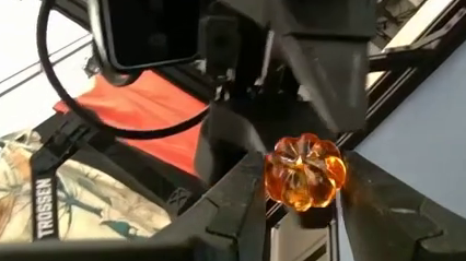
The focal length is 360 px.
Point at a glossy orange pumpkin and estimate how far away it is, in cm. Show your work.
Position in the image: (305, 170)
Edges: (305, 133), (305, 211)
Size in pixels = 211 - 133 = 78 px
Actual size ≈ 2.3 cm
Depth = focal length · actual size / size in pixels = 360 · 2.3 / 78 = 10.6 cm
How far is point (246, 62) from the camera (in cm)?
17.6
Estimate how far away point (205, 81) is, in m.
0.53
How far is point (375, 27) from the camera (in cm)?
11.8
